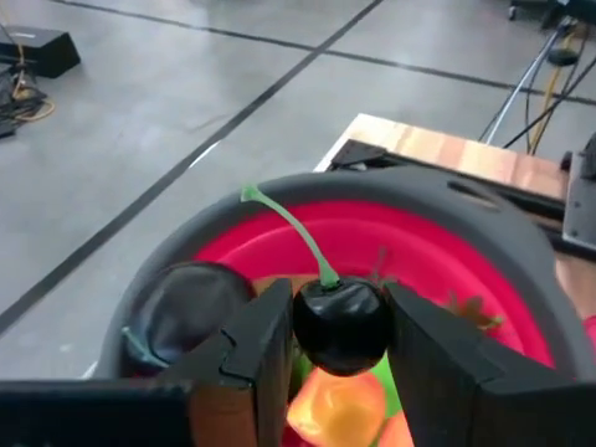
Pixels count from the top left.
estimated depth of pixel (62,373)	4.2 ft
estimated depth of pixel (488,212)	0.7 ft
estimated depth of pixel (9,165)	6.7 ft
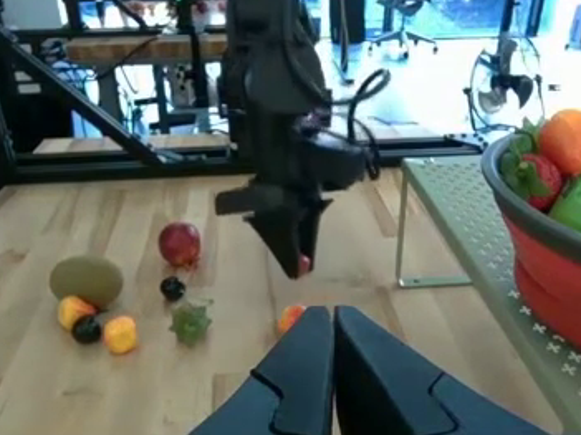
estimated depth of pixel (110,338)	1.5 ft
estimated depth of pixel (523,349)	0.9 ft
estimated depth of pixel (492,333)	1.6 ft
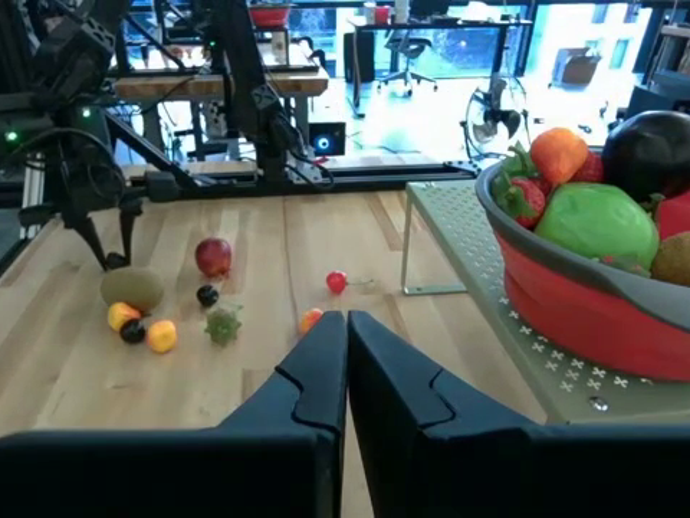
estimated depth of pixel (131,422)	1.3 ft
estimated depth of pixel (247,212)	2.4 ft
estimated depth of pixel (46,422)	1.3 ft
